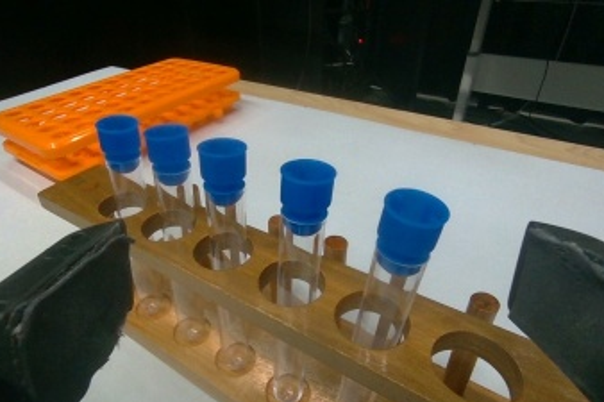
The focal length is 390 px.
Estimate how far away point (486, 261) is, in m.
0.258
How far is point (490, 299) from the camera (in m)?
0.136
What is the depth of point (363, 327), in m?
0.110
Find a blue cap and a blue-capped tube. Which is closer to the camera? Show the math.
Blue cap: at (308, 174), depth ≈ 11.6 cm
Blue-capped tube: at (415, 213), depth ≈ 9.3 cm
Depths: 9.3 < 11.6
Closer: blue-capped tube
